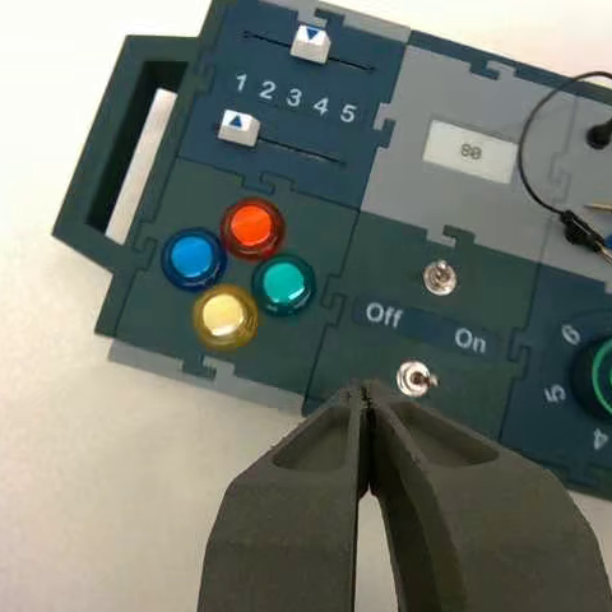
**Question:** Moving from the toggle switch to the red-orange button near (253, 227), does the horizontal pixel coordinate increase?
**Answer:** no

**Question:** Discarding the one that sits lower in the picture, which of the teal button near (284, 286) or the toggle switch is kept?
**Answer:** the teal button

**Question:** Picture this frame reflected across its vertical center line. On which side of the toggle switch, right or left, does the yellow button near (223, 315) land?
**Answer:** right

